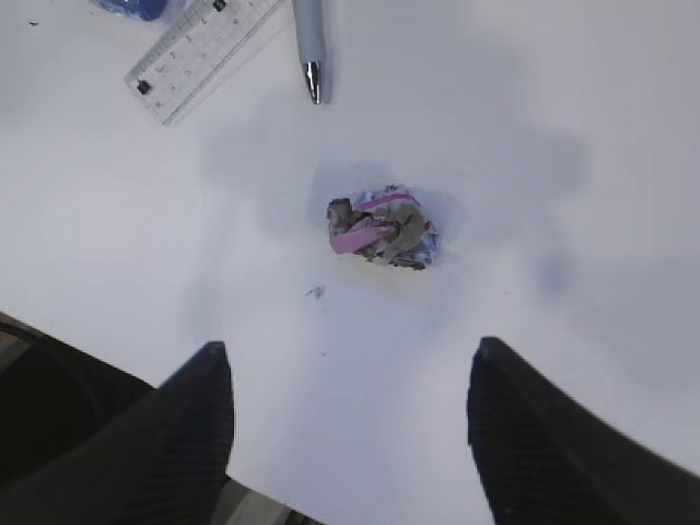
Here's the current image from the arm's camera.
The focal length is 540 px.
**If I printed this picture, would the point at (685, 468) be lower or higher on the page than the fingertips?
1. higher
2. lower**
2

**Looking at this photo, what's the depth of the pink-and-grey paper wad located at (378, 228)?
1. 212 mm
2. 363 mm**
1

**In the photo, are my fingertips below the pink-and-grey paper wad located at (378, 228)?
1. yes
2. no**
1

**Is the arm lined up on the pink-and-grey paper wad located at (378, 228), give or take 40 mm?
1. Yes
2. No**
1

